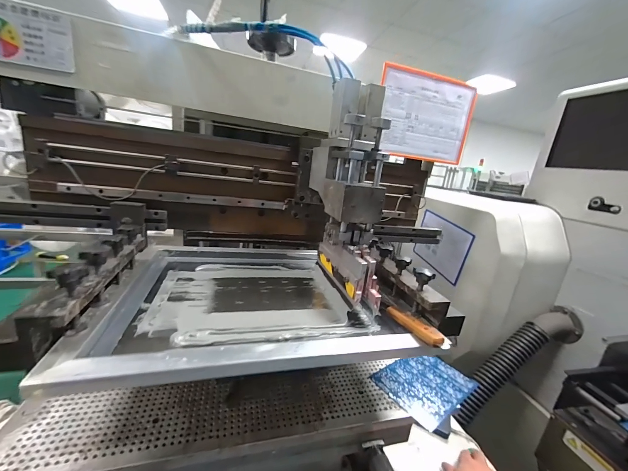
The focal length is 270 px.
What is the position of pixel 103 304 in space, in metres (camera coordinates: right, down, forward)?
(-0.310, 0.102, 0.391)

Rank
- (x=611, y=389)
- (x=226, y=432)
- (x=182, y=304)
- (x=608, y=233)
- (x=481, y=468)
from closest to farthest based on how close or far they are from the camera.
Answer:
(x=226, y=432)
(x=182, y=304)
(x=481, y=468)
(x=611, y=389)
(x=608, y=233)

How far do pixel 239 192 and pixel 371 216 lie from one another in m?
0.364

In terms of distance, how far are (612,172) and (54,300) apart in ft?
4.307

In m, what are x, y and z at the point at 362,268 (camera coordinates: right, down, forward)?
(0.081, 0.056, 0.443)

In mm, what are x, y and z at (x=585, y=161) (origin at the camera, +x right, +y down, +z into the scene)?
(931, -252, 911)

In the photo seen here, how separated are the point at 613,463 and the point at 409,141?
928 millimetres

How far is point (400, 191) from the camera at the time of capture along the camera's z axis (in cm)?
84.7

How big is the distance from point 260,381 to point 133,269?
1.055ft

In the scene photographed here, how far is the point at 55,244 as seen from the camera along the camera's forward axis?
112.3cm

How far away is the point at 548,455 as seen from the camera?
2.470 ft

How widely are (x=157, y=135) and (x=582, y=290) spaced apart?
137.3cm

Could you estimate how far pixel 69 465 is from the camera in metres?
0.333

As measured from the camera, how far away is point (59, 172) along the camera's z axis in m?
0.582

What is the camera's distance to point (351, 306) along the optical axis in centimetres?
45.5

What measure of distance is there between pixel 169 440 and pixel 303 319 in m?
0.253

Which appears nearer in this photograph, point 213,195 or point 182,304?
point 182,304

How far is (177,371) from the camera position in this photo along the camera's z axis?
29.4 cm

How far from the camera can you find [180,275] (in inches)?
21.59

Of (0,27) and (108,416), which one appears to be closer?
(108,416)

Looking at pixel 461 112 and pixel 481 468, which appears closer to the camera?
pixel 481 468

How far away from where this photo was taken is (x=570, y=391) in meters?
0.729

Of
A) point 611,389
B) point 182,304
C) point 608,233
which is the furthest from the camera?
point 608,233
